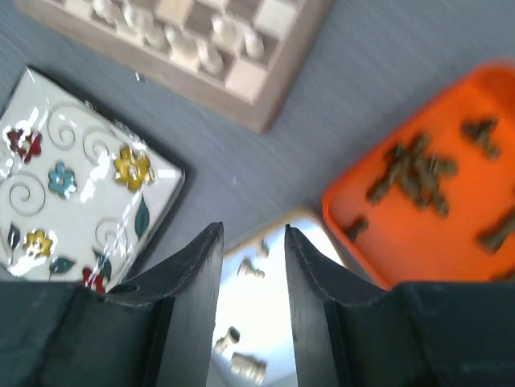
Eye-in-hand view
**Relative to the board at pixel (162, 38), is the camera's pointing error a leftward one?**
no

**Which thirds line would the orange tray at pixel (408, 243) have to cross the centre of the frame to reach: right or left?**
left

